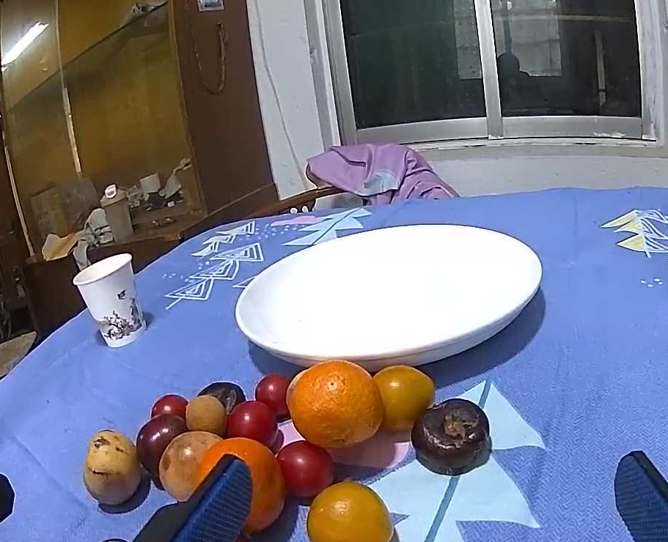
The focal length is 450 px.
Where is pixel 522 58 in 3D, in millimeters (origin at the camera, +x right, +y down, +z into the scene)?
(591, -745, 1320)

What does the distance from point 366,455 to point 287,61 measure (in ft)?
5.10

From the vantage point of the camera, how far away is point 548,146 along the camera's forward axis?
1.31 meters

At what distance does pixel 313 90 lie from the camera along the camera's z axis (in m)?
1.53

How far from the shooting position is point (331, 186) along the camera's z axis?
133.3cm

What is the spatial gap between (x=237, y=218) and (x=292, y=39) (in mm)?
670

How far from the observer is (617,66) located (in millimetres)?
1189

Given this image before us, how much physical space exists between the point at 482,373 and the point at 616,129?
4.610 ft

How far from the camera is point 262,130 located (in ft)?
5.36

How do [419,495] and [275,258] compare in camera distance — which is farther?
[275,258]

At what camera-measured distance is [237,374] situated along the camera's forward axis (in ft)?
1.15

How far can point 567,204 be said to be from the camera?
0.56 m

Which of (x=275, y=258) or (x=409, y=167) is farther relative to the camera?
(x=409, y=167)

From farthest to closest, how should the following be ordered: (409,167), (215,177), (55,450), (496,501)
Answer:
(215,177), (409,167), (55,450), (496,501)

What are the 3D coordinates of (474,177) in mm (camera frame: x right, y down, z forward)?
(463, -325, 1456)

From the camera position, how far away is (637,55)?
1136 millimetres

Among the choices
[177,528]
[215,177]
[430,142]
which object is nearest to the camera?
[177,528]

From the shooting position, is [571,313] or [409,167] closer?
[571,313]

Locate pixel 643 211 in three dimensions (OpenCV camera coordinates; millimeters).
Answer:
(392, -91, 482)

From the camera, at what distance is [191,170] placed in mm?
1337

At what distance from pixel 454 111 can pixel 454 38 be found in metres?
0.28

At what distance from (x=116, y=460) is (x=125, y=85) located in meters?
1.51

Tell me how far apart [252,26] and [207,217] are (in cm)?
75.2
